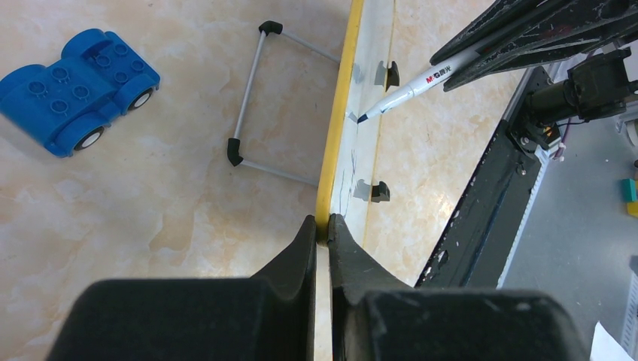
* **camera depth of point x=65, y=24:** 25.1 centimetres.
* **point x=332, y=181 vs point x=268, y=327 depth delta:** 10.3 centimetres.
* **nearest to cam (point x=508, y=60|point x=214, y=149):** Point x=508, y=60.
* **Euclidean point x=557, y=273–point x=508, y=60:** 50.7 centimetres.
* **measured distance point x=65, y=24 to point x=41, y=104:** 8.8 centimetres.
